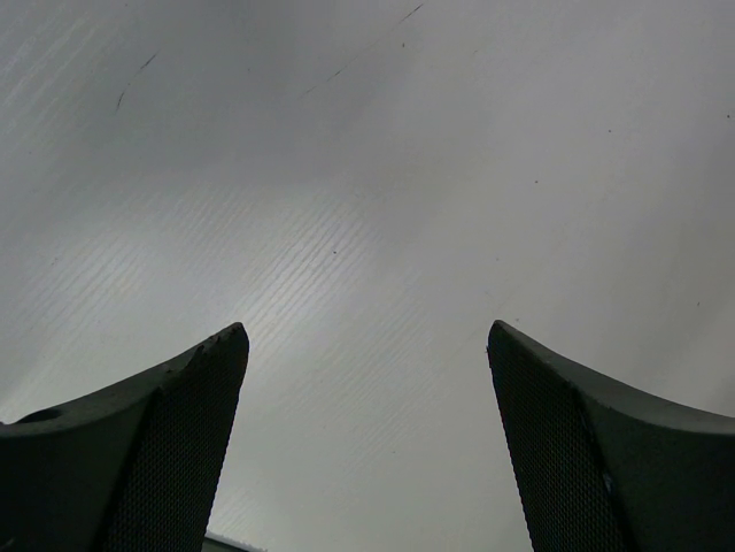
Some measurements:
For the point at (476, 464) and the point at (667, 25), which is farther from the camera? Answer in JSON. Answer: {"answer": "point at (476, 464)"}
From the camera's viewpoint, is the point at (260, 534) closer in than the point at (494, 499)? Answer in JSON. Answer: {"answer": true}
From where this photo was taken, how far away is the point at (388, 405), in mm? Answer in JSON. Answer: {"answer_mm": 291}
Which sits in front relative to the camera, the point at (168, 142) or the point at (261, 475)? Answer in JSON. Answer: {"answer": "point at (168, 142)"}
